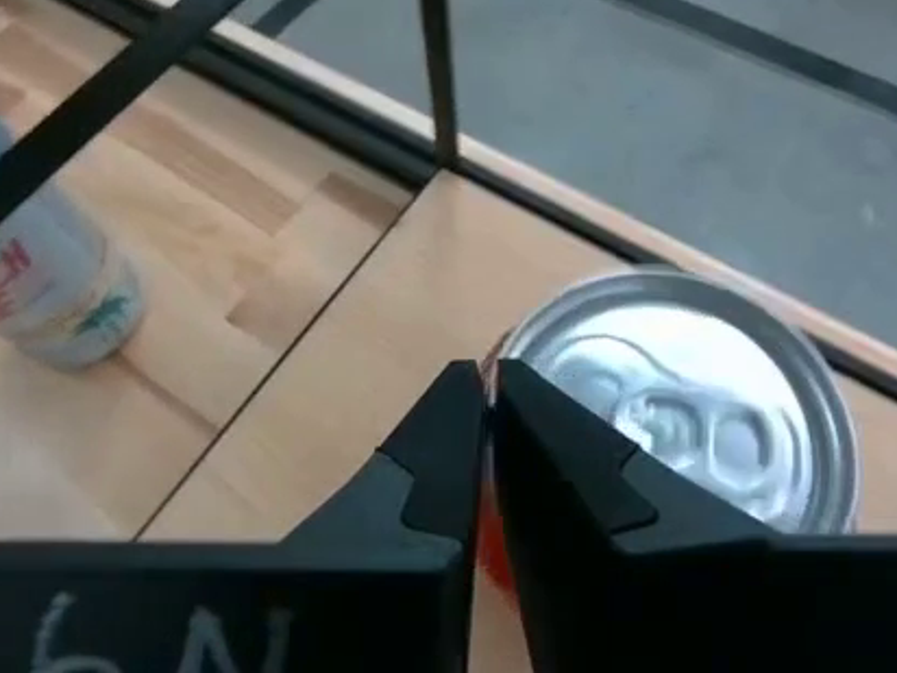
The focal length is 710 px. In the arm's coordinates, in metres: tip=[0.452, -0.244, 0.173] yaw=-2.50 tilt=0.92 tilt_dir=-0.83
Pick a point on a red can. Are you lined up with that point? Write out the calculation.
Red can: at (676, 423)
Going straight down, the gripper lands at: (522, 577)
Error right in the image ≈ 0.029 m
Error up in the image ≈ 0.000 m
Image right, in the arm's axes = (cos(yaw), sin(yaw)) = (cos(-2.50), sin(-2.50)) = (-0.801, -0.598)
Image up, in the arm's axes = (-sin(yaw), cos(yaw)) = (0.598, -0.801)
Move = error right · image right + error up · image up = 0.029 · (-0.801, -0.598) + 0.000 · (0.598, -0.801) = (-0.023, -0.017) m
Goal = tip + move = (0.452, -0.244) + (-0.023, -0.017) = (0.429, -0.261) m
Distance to move = √((-0.023)² + (-0.017)²) = 0.029 m
Lined up (within 0.02 m)? 0.029 ≥ 0.02, so no
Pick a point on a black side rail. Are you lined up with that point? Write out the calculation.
Black side rail: at (432, 20)
Going straight down, the gripper lands at: (522, 577)
Error right in the image ≈ -0.016 m
Error up in the image ≈ 0.139 m
Image right, in the arm's axes = (cos(yaw), sin(yaw)) = (cos(-2.50), sin(-2.50)) = (-0.801, -0.598)
Image up, in the arm's axes = (-sin(yaw), cos(yaw)) = (0.598, -0.801)
Move = error right · image right + error up · image up = -0.016 · (-0.801, -0.598) + 0.139 · (0.598, -0.801) = (0.096, -0.102) m
Goal = tip + move = (0.452, -0.244) + (0.096, -0.102) = (0.548, -0.346) m
Distance to move = √(0.096² + (-0.102)²) = 0.140 m
Lined up (within 0.02 m)? 0.140 ≥ 0.02, so no
